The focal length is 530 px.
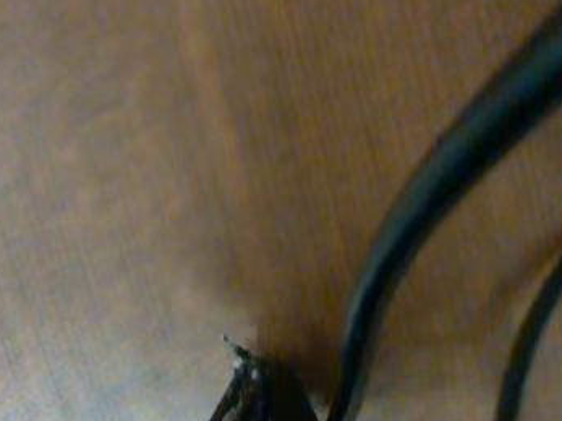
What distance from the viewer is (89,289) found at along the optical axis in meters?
0.101

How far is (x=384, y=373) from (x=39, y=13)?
9.2 centimetres

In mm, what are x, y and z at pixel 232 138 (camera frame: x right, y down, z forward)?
(-9, -13, 94)

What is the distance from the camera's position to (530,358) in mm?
96

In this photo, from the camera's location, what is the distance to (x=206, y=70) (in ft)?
0.306

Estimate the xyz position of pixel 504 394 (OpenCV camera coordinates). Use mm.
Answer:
(41, 34, 97)

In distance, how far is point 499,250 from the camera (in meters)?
0.094

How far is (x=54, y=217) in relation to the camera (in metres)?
0.099

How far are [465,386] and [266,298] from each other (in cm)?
4.0

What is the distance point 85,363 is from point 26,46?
61 millimetres

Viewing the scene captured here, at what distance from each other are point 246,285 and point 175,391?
2.6 centimetres

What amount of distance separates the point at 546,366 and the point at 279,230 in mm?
55

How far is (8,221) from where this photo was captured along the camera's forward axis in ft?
0.328

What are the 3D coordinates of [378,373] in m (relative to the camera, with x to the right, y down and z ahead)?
(0.018, 0.030, 0.098)

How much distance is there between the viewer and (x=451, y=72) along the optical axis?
0.296 ft

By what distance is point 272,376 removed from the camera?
0.085 m

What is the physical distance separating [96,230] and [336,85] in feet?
0.170

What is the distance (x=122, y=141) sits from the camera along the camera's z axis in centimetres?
9.7
